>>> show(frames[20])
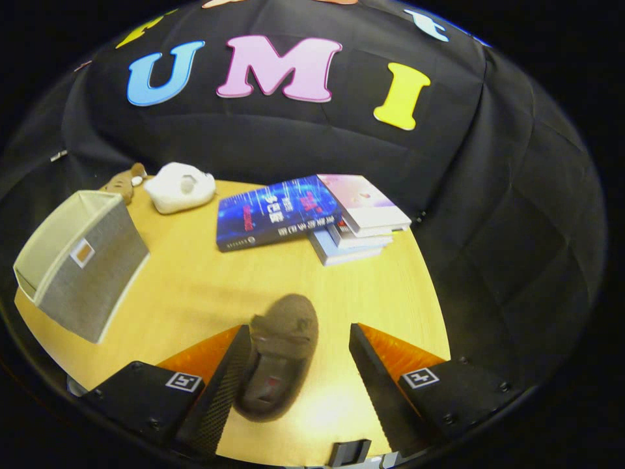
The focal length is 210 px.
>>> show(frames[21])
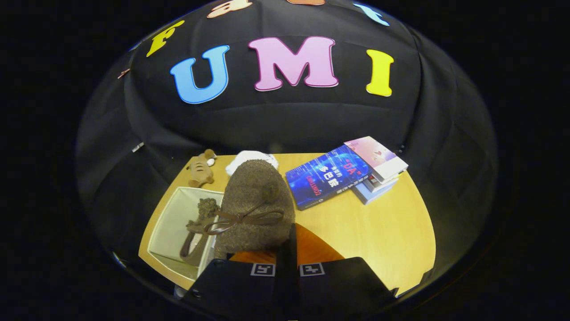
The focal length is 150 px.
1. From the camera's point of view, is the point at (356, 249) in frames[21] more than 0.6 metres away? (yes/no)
no
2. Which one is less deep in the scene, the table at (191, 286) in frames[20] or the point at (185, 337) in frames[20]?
point at (185, 337) in frames[20]
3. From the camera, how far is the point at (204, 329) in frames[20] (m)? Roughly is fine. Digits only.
0.28
